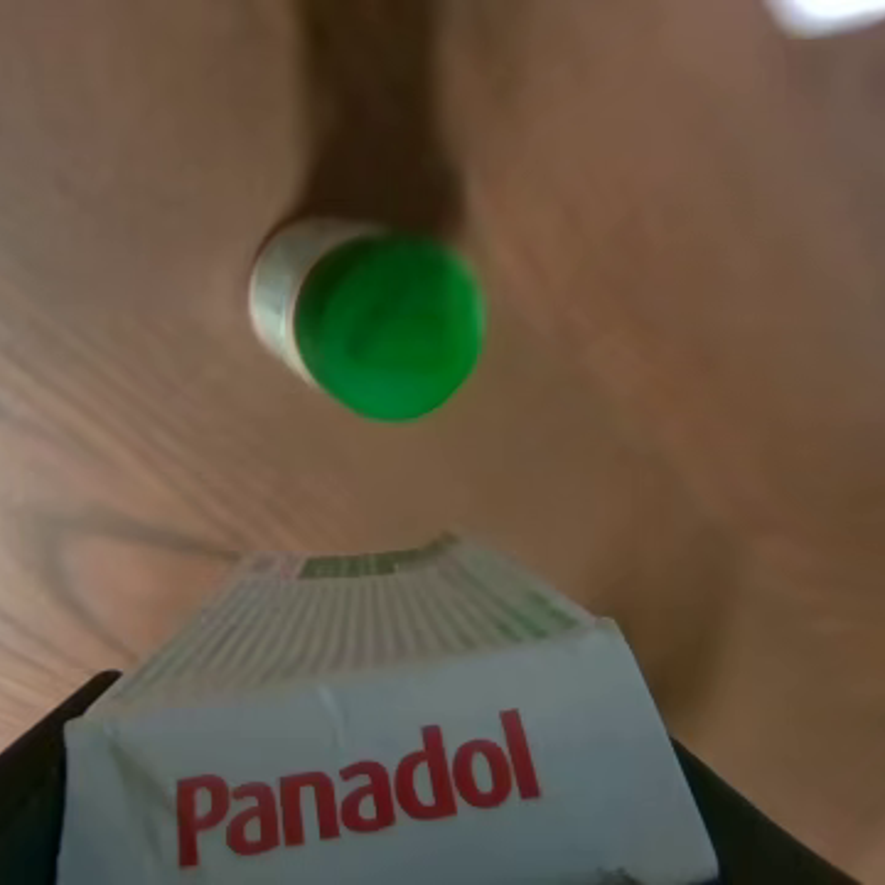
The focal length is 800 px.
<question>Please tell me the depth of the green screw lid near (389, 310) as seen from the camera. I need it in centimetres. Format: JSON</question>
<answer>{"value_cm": 27.5}</answer>
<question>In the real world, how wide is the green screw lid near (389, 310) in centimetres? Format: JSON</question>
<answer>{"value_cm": 6.9}</answer>
